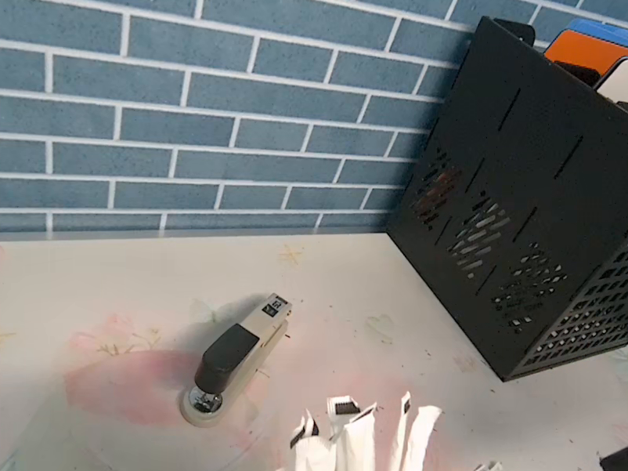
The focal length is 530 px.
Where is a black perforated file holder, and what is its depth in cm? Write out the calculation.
Pixel: (549, 204)
Opposite edges: (474, 342), (602, 97)
Span in pixels = sqrt((602 - 474)^2 + (342 - 97)^2) = 276 px
Physical span: about 26.7 cm
Distance = focal length * physical span / span in pixels = 530 * 26.7 / 276 = 51.3 cm
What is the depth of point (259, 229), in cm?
66.9
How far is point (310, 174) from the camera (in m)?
0.639
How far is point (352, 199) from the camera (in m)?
0.690
